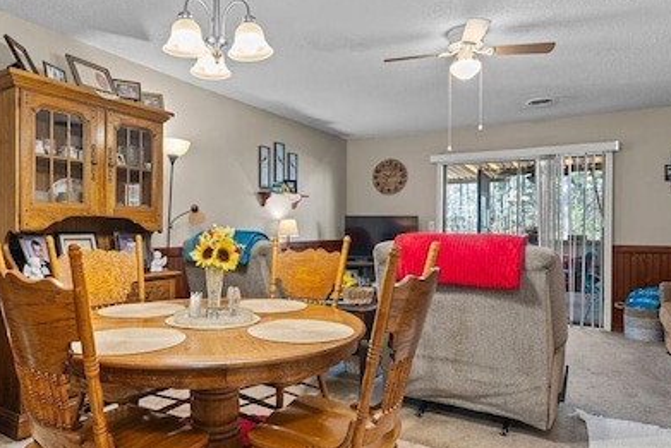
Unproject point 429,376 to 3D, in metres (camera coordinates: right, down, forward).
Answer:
(0.52, 0.87, 2.92)

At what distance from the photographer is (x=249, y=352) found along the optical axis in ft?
4.64

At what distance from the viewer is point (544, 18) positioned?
351 cm

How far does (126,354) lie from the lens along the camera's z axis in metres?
1.35

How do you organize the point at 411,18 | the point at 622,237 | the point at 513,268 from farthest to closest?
the point at 622,237
the point at 411,18
the point at 513,268

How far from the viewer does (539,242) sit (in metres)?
6.33

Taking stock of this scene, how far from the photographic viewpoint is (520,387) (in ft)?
8.78

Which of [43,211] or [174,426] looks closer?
[174,426]

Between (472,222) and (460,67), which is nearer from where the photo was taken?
(460,67)

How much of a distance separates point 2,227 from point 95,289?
0.95 meters

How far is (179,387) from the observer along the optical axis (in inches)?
51.8

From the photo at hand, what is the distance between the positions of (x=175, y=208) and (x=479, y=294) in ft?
8.79

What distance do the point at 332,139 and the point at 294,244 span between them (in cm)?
171

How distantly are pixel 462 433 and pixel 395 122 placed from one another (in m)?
4.31

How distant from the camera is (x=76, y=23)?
3224mm

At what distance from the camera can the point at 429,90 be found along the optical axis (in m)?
5.02

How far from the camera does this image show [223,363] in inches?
51.2

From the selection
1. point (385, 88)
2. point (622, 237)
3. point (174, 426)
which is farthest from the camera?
point (622, 237)

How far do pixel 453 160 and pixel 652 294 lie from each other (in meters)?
2.61

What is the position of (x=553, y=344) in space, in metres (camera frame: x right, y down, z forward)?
(1.08, 0.62, 2.68)

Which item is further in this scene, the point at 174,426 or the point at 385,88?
the point at 385,88

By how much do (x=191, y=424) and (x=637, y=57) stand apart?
4282mm

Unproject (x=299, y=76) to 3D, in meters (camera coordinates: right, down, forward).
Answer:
(-0.33, -1.23, 4.51)
